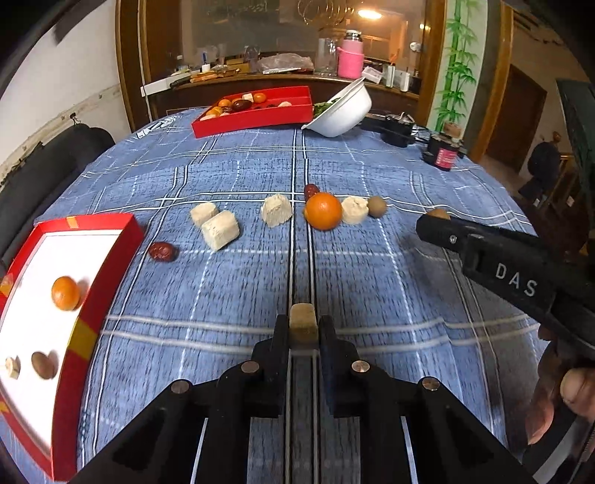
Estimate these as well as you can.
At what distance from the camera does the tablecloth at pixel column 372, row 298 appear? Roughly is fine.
162 mm.
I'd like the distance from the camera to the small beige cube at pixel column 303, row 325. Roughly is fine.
110 mm.
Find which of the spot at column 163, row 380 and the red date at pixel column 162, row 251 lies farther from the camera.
The red date at pixel column 162, row 251.
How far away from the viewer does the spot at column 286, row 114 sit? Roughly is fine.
348 mm.
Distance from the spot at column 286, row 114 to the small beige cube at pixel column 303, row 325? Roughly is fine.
382 mm.
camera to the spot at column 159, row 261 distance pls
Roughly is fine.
176 mm.
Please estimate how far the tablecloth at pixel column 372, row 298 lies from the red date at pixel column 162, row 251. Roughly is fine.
173 mm.
